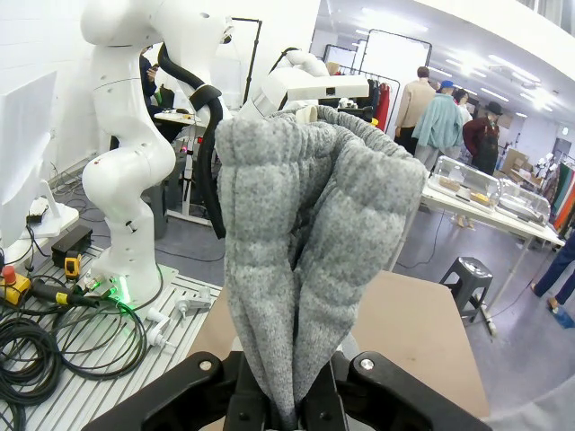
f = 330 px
> How far from the camera would you say the bunched cloth at pixel (x=296, y=260) is?
0.08 m
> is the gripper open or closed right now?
closed, pinching the fabric
> how about point (x=113, y=205), is it farther than 1 m from the camera
True or false?
false
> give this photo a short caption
grey fabric held up in a robotics lab
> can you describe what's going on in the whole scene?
a dark gripper at the bottom is holding a bunched piece of grey fabric in front of the camera, above a brown board. a white robot arm stands on the left beside a tangle of black cables, with another white arm reaching in behind the fabric. in the background there are clothed figures, hanging clothes, a white table with clear containers and a dark stool on a grey floor.
> Looking from the camera, how much further away is point (x=488, y=97) than point (x=463, y=176)?
2.94 m
